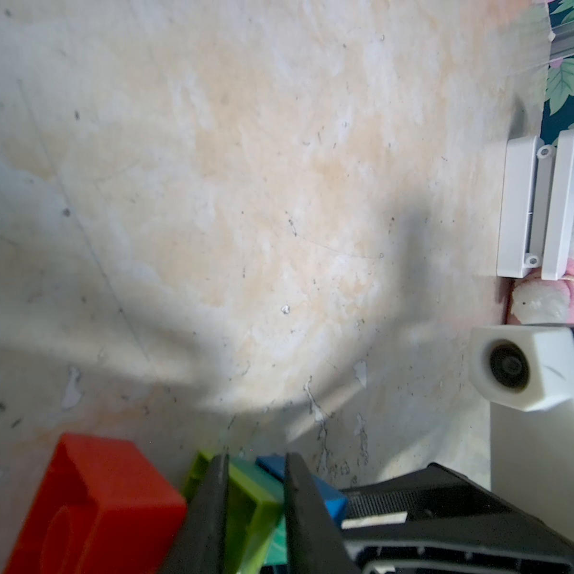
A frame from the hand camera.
| the lime-green brick at pixel (245, 496) camera depth (millimetres) | 86 |
| side offset the lime-green brick at pixel (245, 496) (millimetres) | left 4 |
